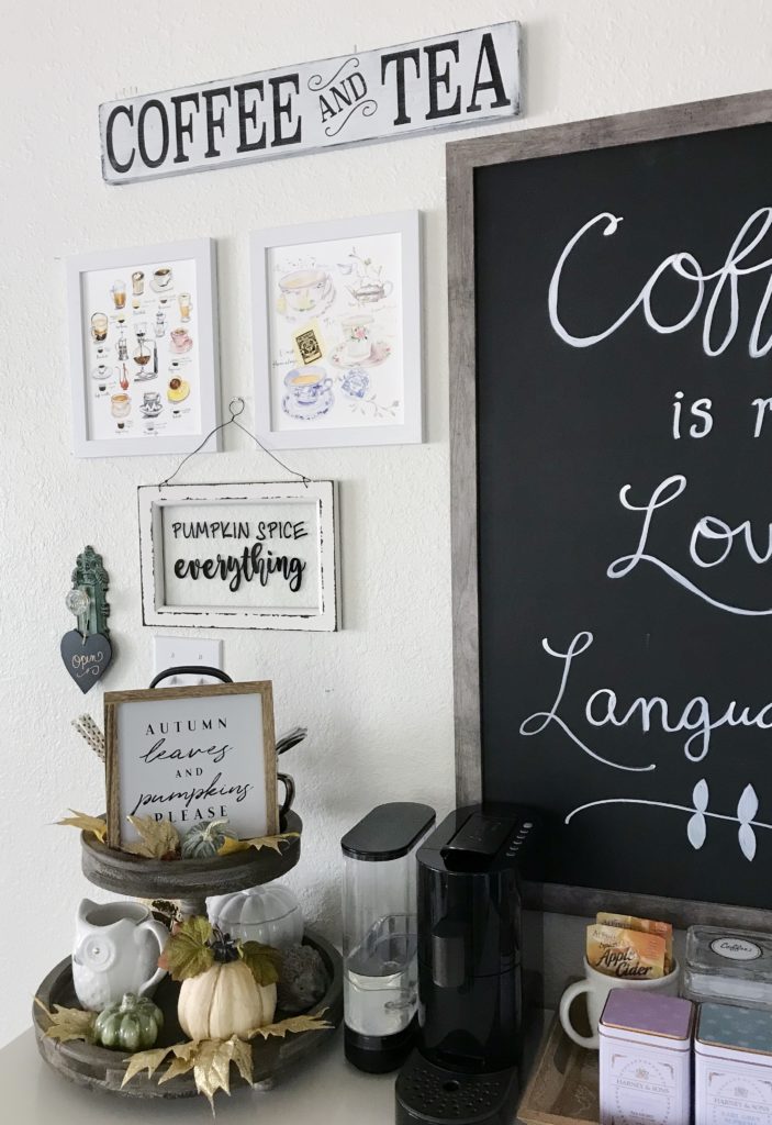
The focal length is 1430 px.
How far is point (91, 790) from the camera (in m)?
2.054
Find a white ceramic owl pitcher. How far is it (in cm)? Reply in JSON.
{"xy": [115, 951], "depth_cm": 172.4}
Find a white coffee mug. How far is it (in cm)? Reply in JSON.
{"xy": [600, 997], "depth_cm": 163.3}
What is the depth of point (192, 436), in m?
1.937
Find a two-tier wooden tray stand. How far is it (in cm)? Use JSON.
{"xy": [167, 991], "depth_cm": 180.0}
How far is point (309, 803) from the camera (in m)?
1.934
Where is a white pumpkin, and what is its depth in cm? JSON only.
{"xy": [224, 1002], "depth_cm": 164.7}
